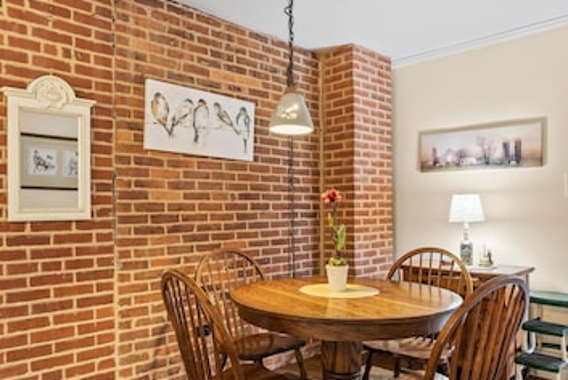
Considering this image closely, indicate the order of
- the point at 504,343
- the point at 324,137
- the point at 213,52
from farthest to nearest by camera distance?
the point at 324,137 → the point at 213,52 → the point at 504,343

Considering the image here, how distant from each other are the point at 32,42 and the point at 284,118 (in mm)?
1293

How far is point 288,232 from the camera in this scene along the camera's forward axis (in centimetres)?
370

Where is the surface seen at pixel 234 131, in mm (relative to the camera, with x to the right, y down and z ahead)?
(-347, -403, 3312)

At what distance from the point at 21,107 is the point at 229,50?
4.82ft

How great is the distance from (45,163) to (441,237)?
115 inches

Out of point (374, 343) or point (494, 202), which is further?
point (494, 202)

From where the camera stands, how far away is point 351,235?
12.2ft

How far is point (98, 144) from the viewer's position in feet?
8.56

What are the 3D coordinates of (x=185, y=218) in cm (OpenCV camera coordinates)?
(-62, 18, 300)

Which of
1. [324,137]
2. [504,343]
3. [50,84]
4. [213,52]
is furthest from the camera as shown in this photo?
[324,137]

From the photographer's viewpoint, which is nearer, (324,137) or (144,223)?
(144,223)

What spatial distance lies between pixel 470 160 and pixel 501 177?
267 mm

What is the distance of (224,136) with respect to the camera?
3252 millimetres

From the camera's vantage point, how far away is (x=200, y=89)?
3.13 m

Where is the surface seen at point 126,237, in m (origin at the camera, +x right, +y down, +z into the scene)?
(-0.90, 0.28, 2.70)

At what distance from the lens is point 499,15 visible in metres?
3.21

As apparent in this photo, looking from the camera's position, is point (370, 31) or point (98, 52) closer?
point (98, 52)

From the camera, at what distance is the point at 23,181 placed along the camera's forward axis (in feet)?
7.51

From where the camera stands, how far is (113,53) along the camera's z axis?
106 inches

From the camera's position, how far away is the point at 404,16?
323 cm

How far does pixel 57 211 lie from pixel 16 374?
80cm

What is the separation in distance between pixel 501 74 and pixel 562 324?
1.82m
